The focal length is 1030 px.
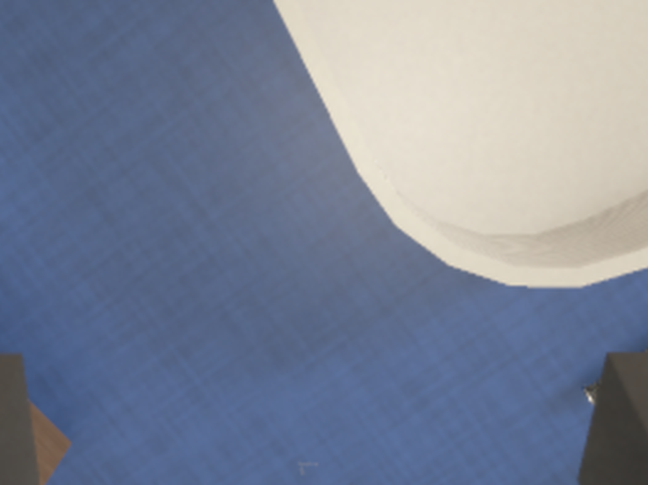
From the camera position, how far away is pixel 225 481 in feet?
0.88

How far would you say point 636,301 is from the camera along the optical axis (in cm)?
25.9

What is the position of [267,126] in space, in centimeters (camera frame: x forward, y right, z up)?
(25.1, -1.4, 2.8)

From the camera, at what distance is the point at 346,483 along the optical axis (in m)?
0.27

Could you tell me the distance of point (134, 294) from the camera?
0.846ft

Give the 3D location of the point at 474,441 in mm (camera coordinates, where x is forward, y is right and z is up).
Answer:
(265, 38, -51)

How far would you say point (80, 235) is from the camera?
25.5 cm

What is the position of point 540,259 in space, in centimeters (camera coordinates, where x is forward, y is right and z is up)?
(22.0, 4.5, -0.4)

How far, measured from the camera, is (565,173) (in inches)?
9.87

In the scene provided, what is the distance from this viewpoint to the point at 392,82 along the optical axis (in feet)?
0.81

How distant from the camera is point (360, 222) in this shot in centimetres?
25.5

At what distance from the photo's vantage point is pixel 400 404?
0.26 metres
